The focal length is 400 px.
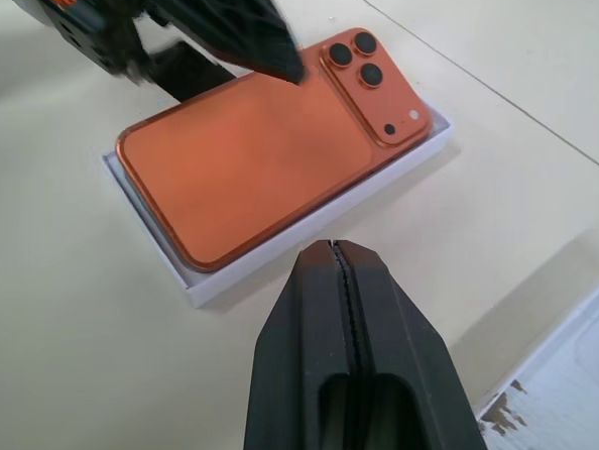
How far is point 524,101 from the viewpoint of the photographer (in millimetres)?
252

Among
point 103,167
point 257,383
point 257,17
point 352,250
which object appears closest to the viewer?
point 257,383

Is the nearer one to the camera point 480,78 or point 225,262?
point 225,262

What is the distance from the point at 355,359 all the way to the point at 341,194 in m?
0.13

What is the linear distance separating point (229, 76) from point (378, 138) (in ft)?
0.27

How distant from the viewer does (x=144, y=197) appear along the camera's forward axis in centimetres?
16.7

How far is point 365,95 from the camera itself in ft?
0.66

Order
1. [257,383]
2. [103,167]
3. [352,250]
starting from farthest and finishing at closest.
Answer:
1. [103,167]
2. [352,250]
3. [257,383]

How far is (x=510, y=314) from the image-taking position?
0.597ft

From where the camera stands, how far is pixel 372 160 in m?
0.20

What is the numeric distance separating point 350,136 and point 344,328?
14.3 centimetres

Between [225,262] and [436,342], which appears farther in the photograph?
[225,262]

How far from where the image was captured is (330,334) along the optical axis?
6.4cm

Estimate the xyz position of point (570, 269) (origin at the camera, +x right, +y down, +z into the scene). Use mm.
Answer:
(136, 22, 198)

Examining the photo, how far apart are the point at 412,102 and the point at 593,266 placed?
0.12m

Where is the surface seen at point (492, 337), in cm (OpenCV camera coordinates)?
(8.5, 5.0, 17.4)

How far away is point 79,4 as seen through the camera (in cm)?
14.8

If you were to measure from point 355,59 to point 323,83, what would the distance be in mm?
24

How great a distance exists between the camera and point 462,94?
0.821 feet

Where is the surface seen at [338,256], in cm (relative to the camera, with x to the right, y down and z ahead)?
(0.8, 0.7, 8.6)

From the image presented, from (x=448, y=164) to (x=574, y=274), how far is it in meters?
0.08

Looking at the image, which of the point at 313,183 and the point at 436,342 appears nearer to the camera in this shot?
the point at 436,342

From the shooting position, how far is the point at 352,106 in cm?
20.0
